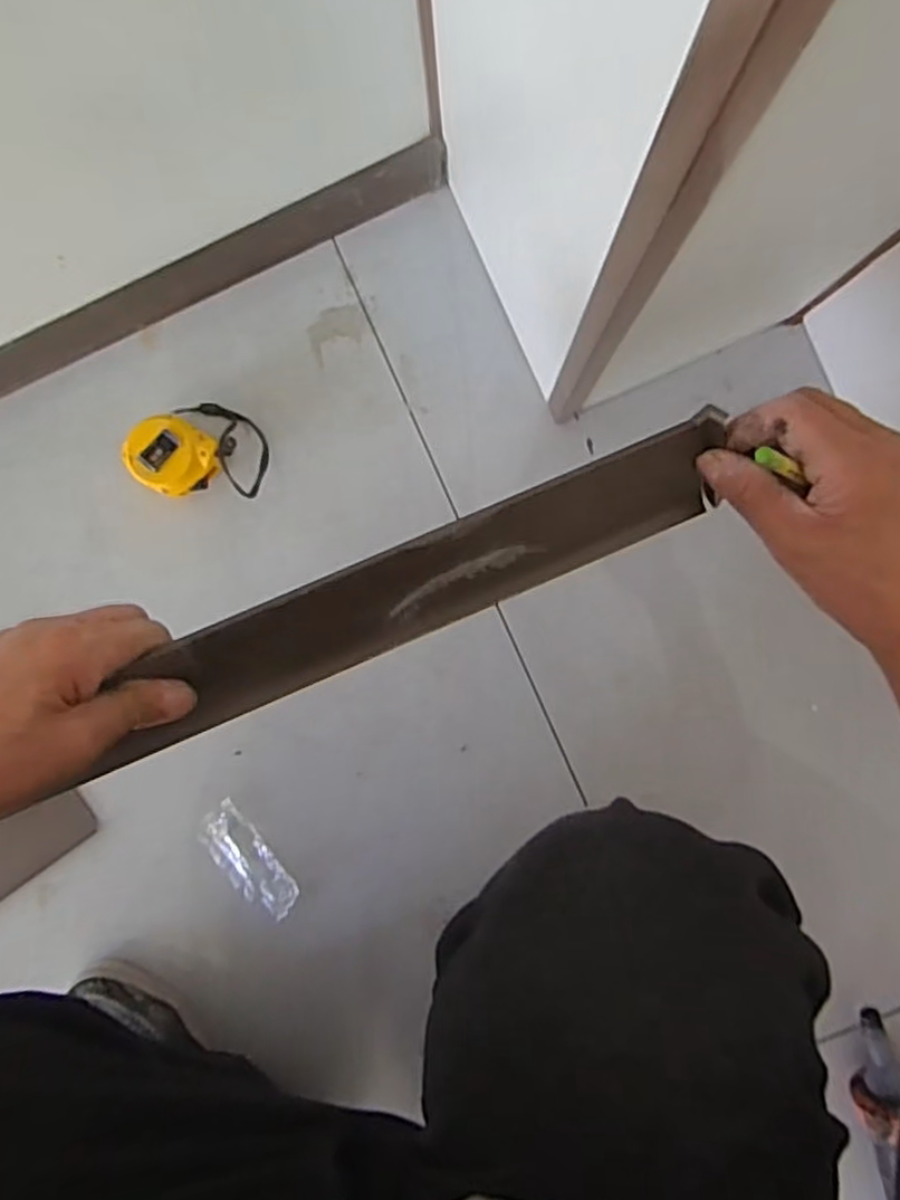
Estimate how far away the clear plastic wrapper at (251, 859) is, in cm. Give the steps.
Endpoints: (210, 813), (288, 916)
True size ≈ 10.7 cm
Apparent size = √((288 − 210)² + (916 − 813)²) = 129 px
Focal length ≈ 770 px
Distance from the camera = focal length × true size ÷ apparent size = 770 × 10.7 ÷ 129 = 63.9 cm
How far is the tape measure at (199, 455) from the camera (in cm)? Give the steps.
Endpoints: (121, 449), (270, 451)
True size ≈ 11.8 cm
Apparent size = √((270 − 121)² + (451 − 449)²) = 149 px
Distance from the camera = focal length × true size ÷ apparent size = 770 × 11.8 ÷ 149 = 61.0 cm
